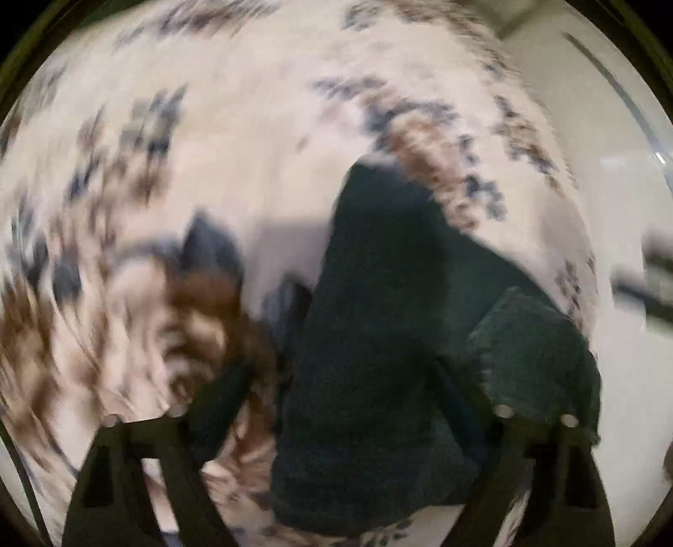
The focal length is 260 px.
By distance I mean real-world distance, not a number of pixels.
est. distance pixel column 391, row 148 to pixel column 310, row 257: 12 centimeters.
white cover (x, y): column 260, row 139
